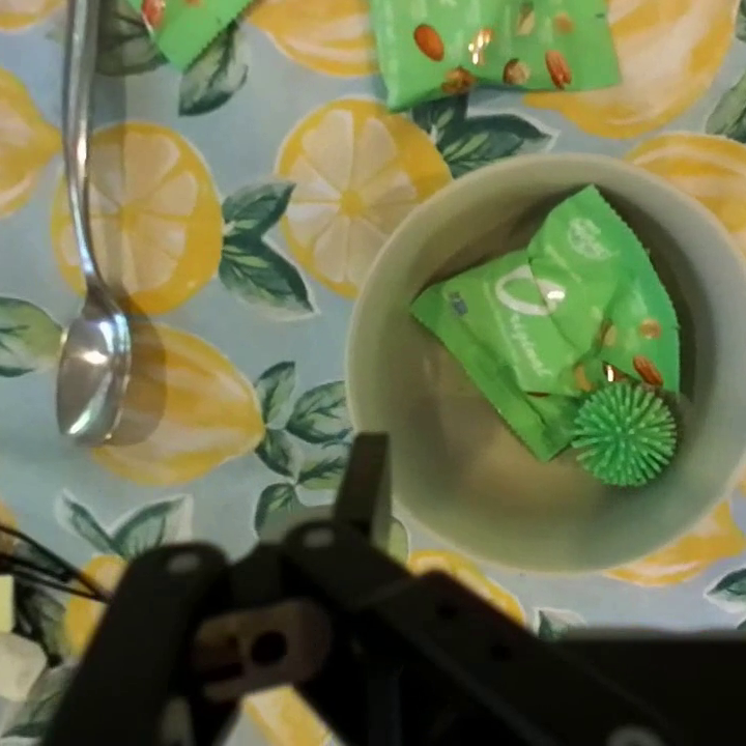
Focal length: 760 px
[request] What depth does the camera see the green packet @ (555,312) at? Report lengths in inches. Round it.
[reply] Around 11in
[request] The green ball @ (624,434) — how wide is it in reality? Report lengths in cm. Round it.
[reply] Around 4cm
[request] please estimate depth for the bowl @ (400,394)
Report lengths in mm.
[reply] Around 294mm
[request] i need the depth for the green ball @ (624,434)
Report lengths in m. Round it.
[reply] Around 0.28m
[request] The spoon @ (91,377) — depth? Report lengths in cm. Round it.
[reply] Around 31cm
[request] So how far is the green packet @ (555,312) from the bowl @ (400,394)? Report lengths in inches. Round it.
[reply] Around 3in
